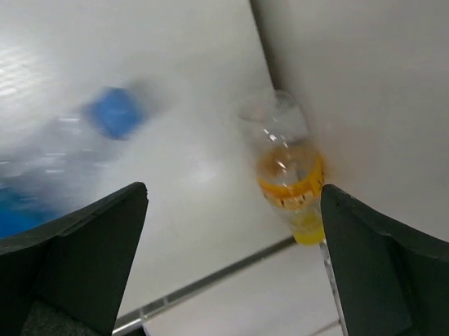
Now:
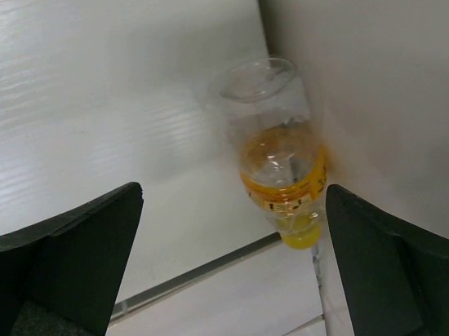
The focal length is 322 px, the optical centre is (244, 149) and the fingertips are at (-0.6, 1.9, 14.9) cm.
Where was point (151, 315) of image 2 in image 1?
[189, 309]
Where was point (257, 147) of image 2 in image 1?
[269, 157]
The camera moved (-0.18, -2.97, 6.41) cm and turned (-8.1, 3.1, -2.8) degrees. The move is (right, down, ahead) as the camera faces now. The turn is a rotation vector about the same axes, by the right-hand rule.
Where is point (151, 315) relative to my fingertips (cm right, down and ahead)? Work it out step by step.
In image 1: (189, 309)
Lens distortion: small
Without the rotation = (189, 309) rotated by (8.1, -3.1, 2.8) degrees = (168, 254)
Disparity in y = 254 − 315 = -61 px
Pixels from centre = 254 − 149 = 105 px
Depth = (focal length × move down − pixels from centre × move ahead) / disparity = (322 × (-2.97) − 105 × 6.41) / (-61) = (-956.34 − 673.05) / (-61) = -1629.39 / (-61) = 26.7 cm
Right of the camera ≈ -7.9 cm
Down from the camera ≈ 14.0 cm
From the fingertips = (right, down, depth) − fingertips = (-7.9, 14.0, 26.7) − (-0.6, 1.9, 14.9) = (-7.3, 12.1, 11.8) cm
If I closed now, would that point be between the fingertips? no
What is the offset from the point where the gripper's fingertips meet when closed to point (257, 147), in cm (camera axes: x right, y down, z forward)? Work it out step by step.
In image 1: (269, 157)
Lens distortion: small
Without the rotation = (269, 157) rotated by (8.1, -3.1, 2.8) degrees = (252, 112)
Disparity in y = 112 − 147 = -35 px
Pixels from centre = 112 − 149 = -37 px
Depth = (focal length × move down − pixels from centre × move ahead) / disparity = (322 × (-2.97) − (-37) × 6.41) / (-35) = (-956.34 − (-237.17)) / (-35) = -719.17 / (-35) = 20.5 cm
Right of the camera = (x − centre x) × depth / focal length = (257 − 244) × 20.5 / 322 = 0.8 cm
Down from the camera = (y − centre y) × depth / focal length = (147 − 149) × 20.5 / 322 = -0.1 cm
From the fingertips = (right, down, depth) − fingertips = (0.8, -0.1, 20.5) − (-0.6, 1.9, 14.9) = (1.4, -2.0, 5.6) cm
If I closed now, would that point be between the fingertips? no
